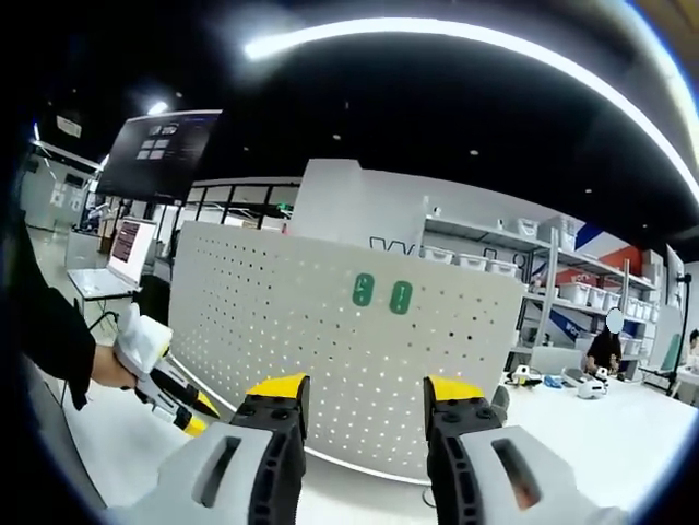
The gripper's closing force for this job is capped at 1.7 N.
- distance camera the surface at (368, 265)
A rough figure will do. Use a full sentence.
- The surface at (368, 265) lies at roughly 1 ft from the camera.
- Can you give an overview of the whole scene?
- The camera looks out over a gripper toward a light board full of holes, with a hand holding another yellow-tipped gripper on the left. Behind the board are shelves of white bins, and a person in dark clothing is at a white table on the right. A screen hangs on the left under a dark ceiling with bright strip lights.
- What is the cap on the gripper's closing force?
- 1.7 N
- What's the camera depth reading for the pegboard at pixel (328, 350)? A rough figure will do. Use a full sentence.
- The distance between the lens and the pegboard at pixel (328, 350) is 1 ft.
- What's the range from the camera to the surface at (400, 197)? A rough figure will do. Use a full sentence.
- The surface at (400, 197) sits 9 ft from the camera.
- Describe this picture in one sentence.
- A wide-angle view past two yellow-tipped gripper jaws shows a pale perforated board standing on a white table in a workshop-like room.
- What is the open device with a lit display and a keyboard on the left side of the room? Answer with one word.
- Laptop
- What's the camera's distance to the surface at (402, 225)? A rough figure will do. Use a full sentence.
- The surface at (402, 225) appears at a camera distance of 9 ft.
